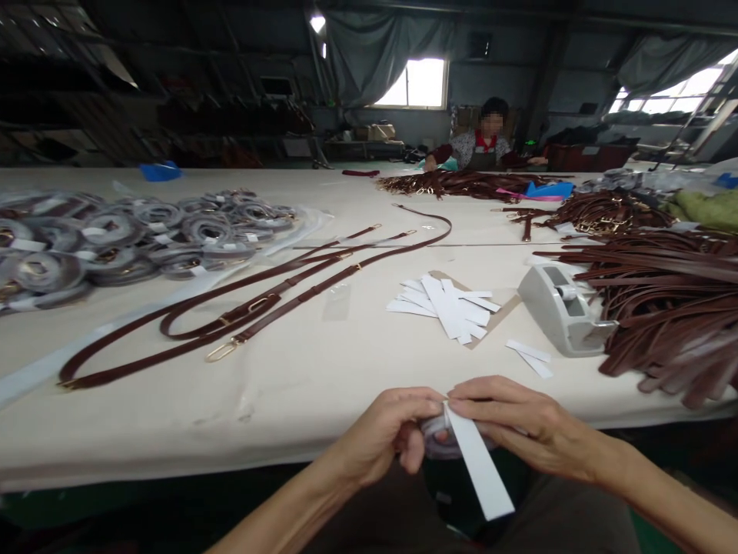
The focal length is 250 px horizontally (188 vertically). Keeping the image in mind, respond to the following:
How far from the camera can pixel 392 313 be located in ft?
1.61

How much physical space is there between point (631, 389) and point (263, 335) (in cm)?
59.6

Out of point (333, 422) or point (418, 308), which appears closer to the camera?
point (333, 422)

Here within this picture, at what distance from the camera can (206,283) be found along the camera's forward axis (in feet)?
2.12

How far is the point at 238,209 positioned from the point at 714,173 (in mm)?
2814

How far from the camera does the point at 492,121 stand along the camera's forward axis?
1365 mm

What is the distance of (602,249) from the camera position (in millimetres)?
525

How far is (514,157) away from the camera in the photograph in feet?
5.21

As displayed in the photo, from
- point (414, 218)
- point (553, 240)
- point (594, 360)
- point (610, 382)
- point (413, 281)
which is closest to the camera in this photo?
point (610, 382)

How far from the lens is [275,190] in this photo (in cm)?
121.4

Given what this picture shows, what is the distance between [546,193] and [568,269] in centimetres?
76.8

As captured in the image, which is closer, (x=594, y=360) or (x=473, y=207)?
(x=594, y=360)

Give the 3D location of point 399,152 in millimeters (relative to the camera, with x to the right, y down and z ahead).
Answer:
(672, -3548, 5207)

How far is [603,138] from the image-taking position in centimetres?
273.4

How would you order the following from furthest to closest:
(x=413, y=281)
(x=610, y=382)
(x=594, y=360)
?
(x=413, y=281), (x=594, y=360), (x=610, y=382)

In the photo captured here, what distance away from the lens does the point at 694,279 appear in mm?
357

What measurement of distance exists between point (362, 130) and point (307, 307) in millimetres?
5971

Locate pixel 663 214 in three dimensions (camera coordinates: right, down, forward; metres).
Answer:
(0.986, -0.284, 0.613)

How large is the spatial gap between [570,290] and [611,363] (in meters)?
0.16

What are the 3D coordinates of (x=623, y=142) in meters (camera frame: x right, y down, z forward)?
(3.572, -2.572, 2.680)

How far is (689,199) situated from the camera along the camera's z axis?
660 mm

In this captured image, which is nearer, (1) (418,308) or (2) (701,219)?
(1) (418,308)

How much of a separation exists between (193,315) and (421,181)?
44.36 inches
